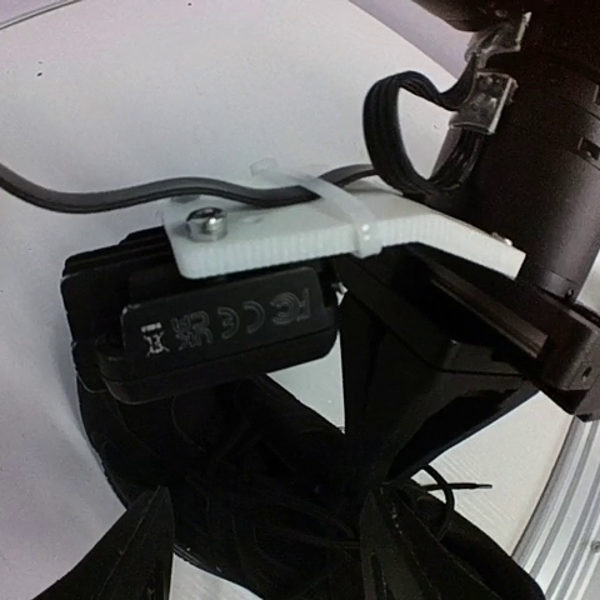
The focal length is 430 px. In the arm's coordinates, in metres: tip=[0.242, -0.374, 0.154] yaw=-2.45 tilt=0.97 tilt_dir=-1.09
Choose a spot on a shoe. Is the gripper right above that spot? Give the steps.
Shoe: at (248, 489)
Where the gripper would land: (218, 505)
Error right in the image ≈ 0.011 m
Error up in the image ≈ 0.007 m
Image right, in the arm's axes = (cos(yaw), sin(yaw)) = (cos(-2.45), sin(-2.45)) = (-0.770, -0.638)
Image up, in the arm's axes = (-sin(yaw), cos(yaw)) = (0.638, -0.770)
Move = error right × image right + error up × image up = 0.011 × (-0.770, -0.638) + 0.007 × (0.638, -0.770) = (-0.004, -0.012) m
Goal = tip + move = (0.242, -0.374) + (-0.004, -0.012) = (0.238, -0.386) m
Distance to move = √((-0.004)² + (-0.012)²) = 0.013 m
Lined up (within 0.02 m)? 0.013 < 0.02, so yes
